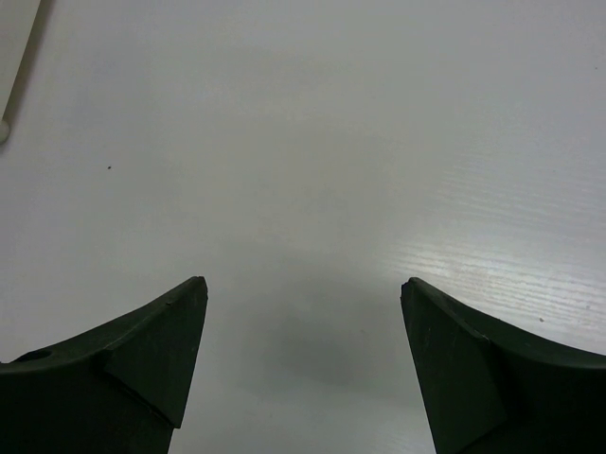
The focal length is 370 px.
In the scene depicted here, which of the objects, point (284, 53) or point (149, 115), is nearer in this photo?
point (284, 53)

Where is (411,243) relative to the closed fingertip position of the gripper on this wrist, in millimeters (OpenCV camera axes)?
(76, -13, 121)

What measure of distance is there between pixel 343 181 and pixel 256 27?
0.17 meters

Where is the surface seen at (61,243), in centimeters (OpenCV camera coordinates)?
(-23.7, 1.1, 35.1)

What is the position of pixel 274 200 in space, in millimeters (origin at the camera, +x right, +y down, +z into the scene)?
(-29, -26, 302)

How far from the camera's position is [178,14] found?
0.36 meters

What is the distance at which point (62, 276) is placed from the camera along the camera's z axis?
1.130ft

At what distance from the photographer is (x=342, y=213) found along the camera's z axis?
0.29 meters

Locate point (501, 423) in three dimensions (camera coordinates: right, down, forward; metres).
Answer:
(0.039, 0.039, 0.074)

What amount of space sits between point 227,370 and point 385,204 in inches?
6.96

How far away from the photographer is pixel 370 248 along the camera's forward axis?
0.908 ft

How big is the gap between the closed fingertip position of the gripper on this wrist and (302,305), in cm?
13.8

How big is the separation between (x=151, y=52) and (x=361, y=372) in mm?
348

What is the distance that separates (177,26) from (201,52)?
0.142 ft

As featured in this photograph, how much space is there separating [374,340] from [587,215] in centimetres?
16.5

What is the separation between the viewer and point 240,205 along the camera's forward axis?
0.31m

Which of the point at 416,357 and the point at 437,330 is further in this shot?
the point at 416,357

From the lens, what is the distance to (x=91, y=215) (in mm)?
347

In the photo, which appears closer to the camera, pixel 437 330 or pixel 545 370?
pixel 545 370

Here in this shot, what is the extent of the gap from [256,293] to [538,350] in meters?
0.24

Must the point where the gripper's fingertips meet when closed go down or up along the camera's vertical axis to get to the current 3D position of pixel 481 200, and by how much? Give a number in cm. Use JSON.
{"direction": "up", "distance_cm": 4.4}

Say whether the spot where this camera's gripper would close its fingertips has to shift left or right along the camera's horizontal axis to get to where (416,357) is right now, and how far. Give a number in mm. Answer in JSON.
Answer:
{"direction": "right", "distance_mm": 41}

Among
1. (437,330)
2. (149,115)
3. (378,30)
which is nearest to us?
(437,330)

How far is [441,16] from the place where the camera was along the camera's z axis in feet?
0.95

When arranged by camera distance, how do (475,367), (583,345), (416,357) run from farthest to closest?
1. (583,345)
2. (416,357)
3. (475,367)

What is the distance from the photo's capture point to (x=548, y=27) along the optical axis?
269mm

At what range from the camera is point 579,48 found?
262 millimetres
